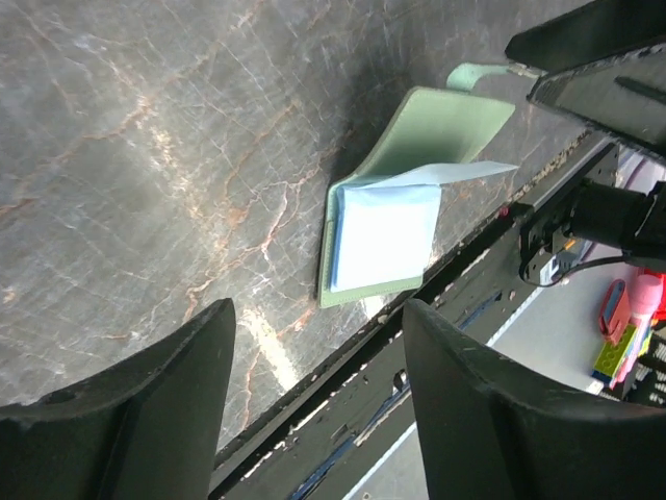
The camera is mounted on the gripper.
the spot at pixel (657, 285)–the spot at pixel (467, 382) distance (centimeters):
85
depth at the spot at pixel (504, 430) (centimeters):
7
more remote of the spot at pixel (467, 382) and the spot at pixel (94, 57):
spot at pixel (94, 57)
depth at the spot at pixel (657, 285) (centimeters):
76
